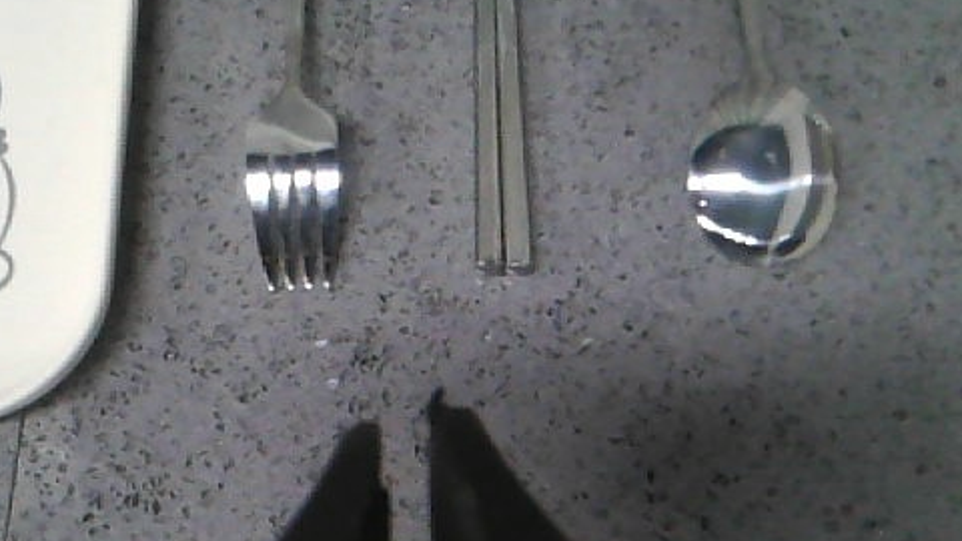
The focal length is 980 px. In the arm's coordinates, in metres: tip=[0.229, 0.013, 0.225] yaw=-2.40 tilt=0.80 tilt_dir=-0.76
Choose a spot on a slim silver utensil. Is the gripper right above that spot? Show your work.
Slim silver utensil: pixel (293, 167)
Going straight down, the gripper lands at: (417, 490)
Error right in the image ≈ -0.037 m
Error up in the image ≈ 0.099 m
Image right, in the arm's axes = (cos(yaw), sin(yaw)) = (cos(-2.40), sin(-2.40)) = (-0.737, -0.675)
Image up, in the arm's axes = (-sin(yaw), cos(yaw)) = (0.675, -0.737)
Move = error right × image right + error up × image up = -0.037 × (-0.737, -0.675) + 0.099 × (0.675, -0.737) = (0.094, -0.048) m
Target = tip + move = (0.229, 0.013) + (0.094, -0.048) = (0.323, -0.035) m
Length of the move = √(0.094² + (-0.048)²) = 0.106 m
Lined up (within 0.02 m)? 0.106 ≥ 0.02, so no
